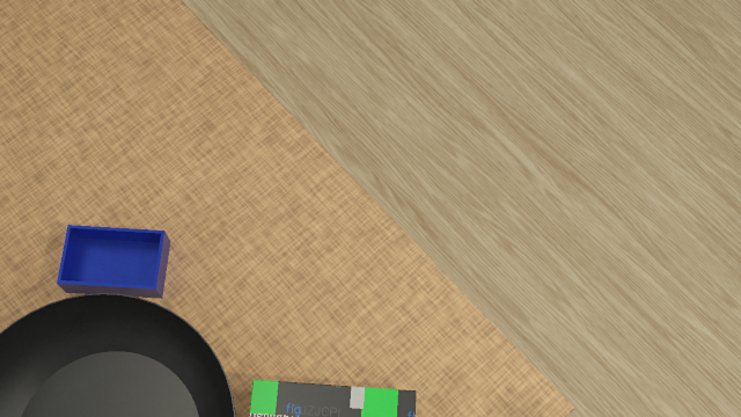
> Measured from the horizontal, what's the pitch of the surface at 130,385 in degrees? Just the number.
0
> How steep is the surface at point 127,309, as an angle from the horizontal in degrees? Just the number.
66
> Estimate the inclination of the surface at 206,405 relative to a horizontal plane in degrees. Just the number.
40
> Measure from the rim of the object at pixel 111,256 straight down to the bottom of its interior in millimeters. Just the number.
27
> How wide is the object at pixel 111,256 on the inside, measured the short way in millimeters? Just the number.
50
